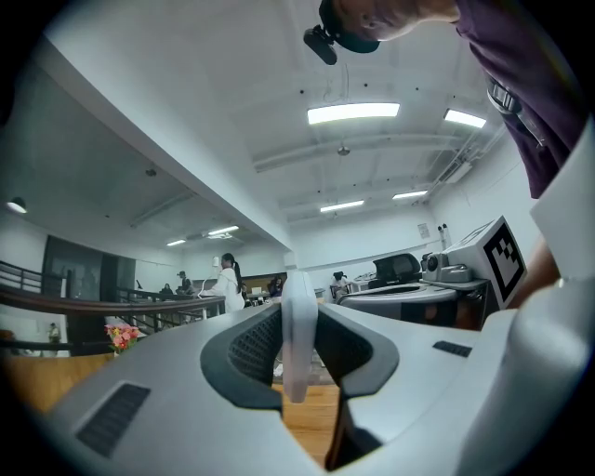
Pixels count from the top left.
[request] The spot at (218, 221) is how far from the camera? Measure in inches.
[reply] The spot at (218, 221) sits about 162.2 in away.
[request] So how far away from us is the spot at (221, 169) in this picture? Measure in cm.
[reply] Its depth is about 175.8 cm.
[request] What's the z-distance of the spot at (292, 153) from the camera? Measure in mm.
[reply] Maybe 2721 mm.
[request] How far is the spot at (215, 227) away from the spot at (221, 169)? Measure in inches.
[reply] Around 124.8 in, point to point.
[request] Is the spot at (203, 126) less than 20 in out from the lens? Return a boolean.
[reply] False
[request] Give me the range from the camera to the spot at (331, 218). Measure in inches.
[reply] The camera is 207.1 in from the spot at (331, 218).
